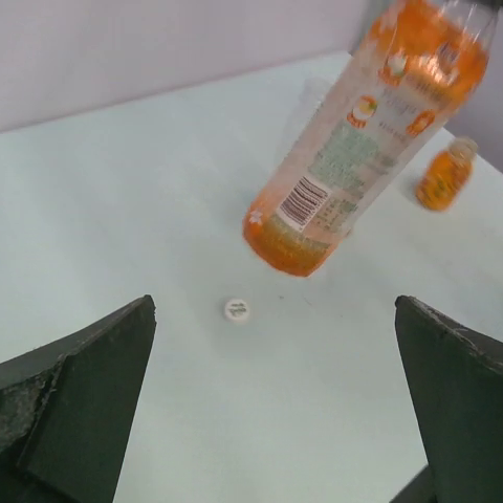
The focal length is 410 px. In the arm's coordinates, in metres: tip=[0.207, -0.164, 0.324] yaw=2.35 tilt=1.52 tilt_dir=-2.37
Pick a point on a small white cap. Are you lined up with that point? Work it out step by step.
Small white cap: at (237, 309)
Spot straight below the gripper: (227, 462)
Offset right in the image ≈ 0.001 m
Offset up in the image ≈ 0.168 m
Image right, in the arm's axes = (cos(yaw), sin(yaw)) = (cos(2.35), sin(2.35)) = (-0.703, 0.711)
Image up, in the arm's axes = (-sin(yaw), cos(yaw)) = (-0.711, -0.703)
Move = offset right * image right + offset up * image up = 0.001 * (-0.703, 0.711) + 0.168 * (-0.711, -0.703) = (-0.120, -0.117) m
New position = tip + move = (0.207, -0.164) + (-0.120, -0.117) = (0.087, -0.281) m
Length of the move = sqrt((-0.120)^2 + (-0.117)^2) = 0.168 m
Lined up (within 0.02 m)? 0.168 >= 0.02, so no
